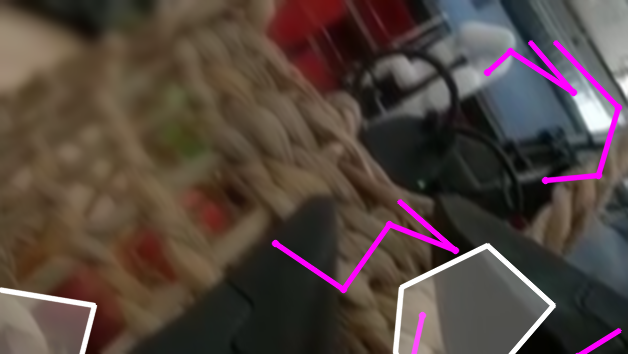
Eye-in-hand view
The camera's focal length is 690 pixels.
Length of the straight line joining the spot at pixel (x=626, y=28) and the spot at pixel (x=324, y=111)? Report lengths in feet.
14.0

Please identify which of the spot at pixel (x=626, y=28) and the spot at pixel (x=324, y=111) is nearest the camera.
spot at pixel (x=324, y=111)

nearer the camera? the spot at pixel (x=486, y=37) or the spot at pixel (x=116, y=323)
spot at pixel (x=116, y=323)

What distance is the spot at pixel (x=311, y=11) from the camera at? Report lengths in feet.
7.6

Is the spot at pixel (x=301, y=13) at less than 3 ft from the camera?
no

